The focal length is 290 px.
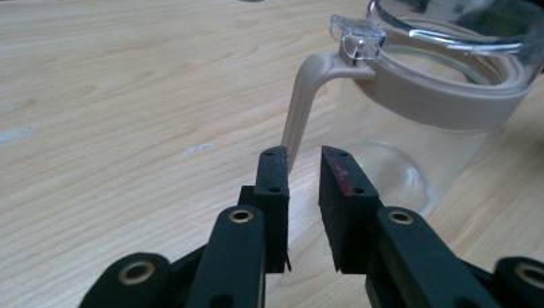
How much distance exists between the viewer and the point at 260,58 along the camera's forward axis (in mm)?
309

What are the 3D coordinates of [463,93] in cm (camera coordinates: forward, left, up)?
(11.0, -7.3, 2.3)

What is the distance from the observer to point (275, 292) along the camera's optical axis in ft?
0.465

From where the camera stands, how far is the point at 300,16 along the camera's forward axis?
1.336ft

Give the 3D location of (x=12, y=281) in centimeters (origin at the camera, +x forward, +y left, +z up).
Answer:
(13.5, 12.0, -5.9)

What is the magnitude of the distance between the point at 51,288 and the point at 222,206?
0.289 feet

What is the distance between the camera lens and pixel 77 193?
0.564ft

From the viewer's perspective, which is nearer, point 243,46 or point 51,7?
point 243,46

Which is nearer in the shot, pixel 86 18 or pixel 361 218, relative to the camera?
pixel 361 218

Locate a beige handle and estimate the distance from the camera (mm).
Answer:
(299, 108), 142 mm

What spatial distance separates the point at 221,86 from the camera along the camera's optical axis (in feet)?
0.867

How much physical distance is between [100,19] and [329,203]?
375 mm

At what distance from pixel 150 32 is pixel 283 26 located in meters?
0.162

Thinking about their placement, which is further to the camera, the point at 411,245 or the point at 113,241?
the point at 113,241

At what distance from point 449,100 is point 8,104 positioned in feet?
0.954

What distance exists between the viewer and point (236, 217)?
7.1 centimetres

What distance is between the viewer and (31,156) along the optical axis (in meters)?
0.188

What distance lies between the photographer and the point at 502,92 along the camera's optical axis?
0.114m
